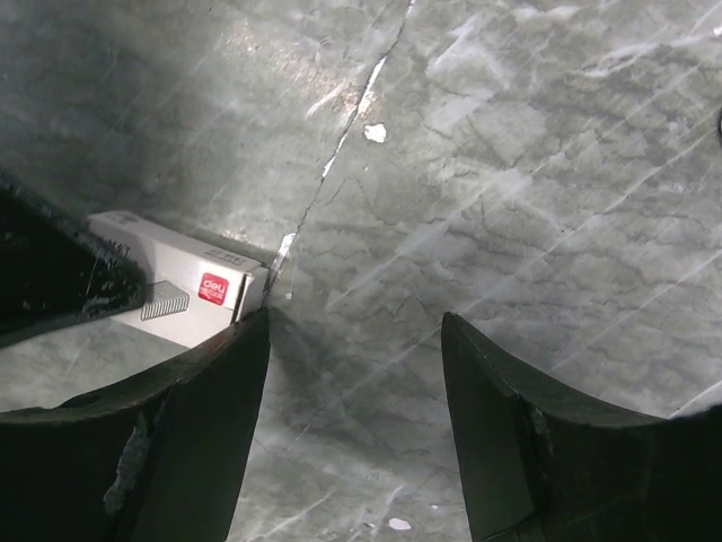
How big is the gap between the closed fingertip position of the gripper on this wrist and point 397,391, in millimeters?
30

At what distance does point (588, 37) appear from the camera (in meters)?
0.132

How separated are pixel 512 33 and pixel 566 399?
11.0 cm

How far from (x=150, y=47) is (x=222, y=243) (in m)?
0.066

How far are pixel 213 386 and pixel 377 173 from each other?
0.082 m

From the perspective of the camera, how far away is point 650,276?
0.473ft

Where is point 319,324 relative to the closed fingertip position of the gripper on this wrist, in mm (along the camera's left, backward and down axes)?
(12, -5, 1)

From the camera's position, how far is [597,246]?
0.144 m

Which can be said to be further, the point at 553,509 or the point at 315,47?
the point at 315,47

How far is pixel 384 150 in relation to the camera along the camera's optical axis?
142mm

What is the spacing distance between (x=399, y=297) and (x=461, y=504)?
8.2 cm

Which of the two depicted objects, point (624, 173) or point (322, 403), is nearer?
point (624, 173)

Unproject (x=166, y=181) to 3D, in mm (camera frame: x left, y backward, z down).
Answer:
(68, -148, -29)

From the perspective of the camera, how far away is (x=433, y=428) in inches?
6.25

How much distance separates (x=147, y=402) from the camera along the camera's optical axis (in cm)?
7.4

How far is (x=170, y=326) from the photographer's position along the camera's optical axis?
0.140 metres

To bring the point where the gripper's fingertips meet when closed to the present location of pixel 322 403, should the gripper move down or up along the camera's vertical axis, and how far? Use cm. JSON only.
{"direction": "down", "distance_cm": 3.0}

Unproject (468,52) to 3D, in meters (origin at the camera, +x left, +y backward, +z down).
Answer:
(-0.030, -0.135, -0.066)

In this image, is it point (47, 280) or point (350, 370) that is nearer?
point (47, 280)

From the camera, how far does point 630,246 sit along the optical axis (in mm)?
143

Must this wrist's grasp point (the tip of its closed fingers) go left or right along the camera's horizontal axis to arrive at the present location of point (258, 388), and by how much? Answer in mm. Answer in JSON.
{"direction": "left", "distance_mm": 28}

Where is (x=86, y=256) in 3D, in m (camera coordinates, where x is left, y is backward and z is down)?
(0.075, -0.116, -0.003)

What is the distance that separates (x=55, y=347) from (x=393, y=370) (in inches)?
4.89

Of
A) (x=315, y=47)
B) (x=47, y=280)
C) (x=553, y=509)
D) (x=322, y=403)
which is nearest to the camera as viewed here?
(x=553, y=509)

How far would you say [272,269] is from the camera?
151mm

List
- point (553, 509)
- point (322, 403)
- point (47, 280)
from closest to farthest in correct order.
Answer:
point (553, 509) → point (47, 280) → point (322, 403)
